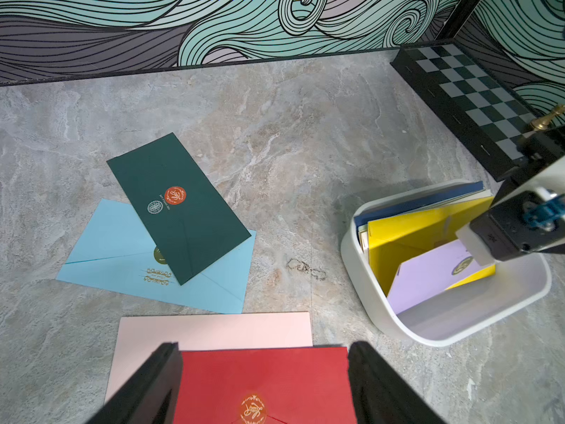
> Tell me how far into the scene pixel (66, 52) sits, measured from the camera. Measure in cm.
Roughly 40.9 cm
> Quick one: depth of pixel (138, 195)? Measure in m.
Roughly 0.324 m
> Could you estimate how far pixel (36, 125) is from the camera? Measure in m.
Roughly 0.343 m
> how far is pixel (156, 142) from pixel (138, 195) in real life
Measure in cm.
Roughly 9.5 cm
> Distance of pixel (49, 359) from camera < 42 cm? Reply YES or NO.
YES
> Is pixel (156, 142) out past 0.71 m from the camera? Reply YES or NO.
NO
